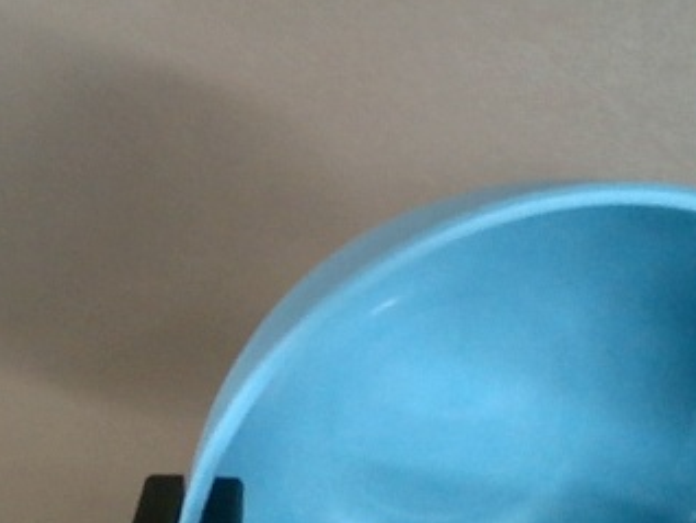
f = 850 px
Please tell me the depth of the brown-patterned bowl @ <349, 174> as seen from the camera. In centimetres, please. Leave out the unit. Not in view.
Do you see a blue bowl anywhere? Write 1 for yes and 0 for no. 1
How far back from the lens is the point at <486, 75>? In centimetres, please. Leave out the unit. 33.5
